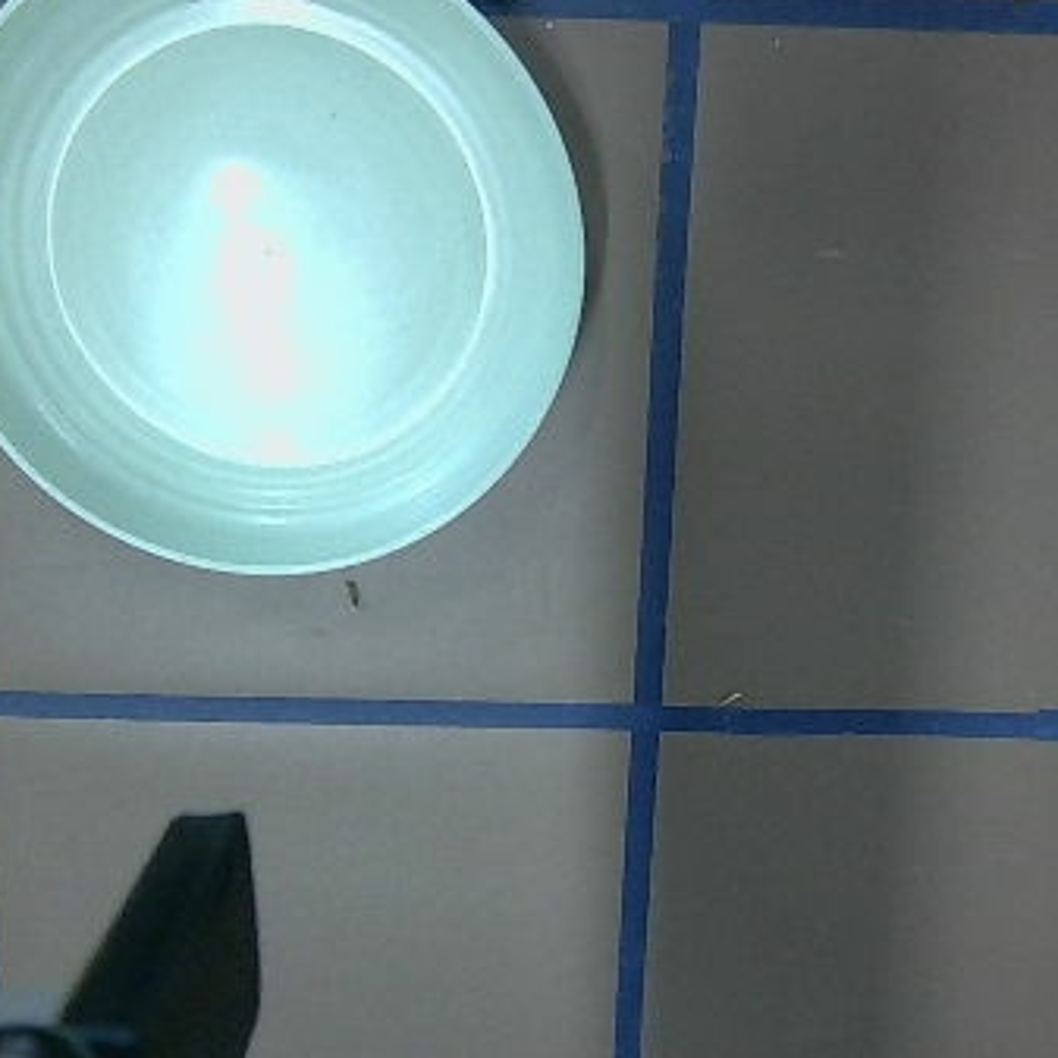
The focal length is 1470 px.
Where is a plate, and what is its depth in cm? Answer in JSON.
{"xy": [252, 221], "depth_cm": 45.1}
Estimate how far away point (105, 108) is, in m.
0.438
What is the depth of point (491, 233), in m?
0.449
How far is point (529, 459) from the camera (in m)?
0.480
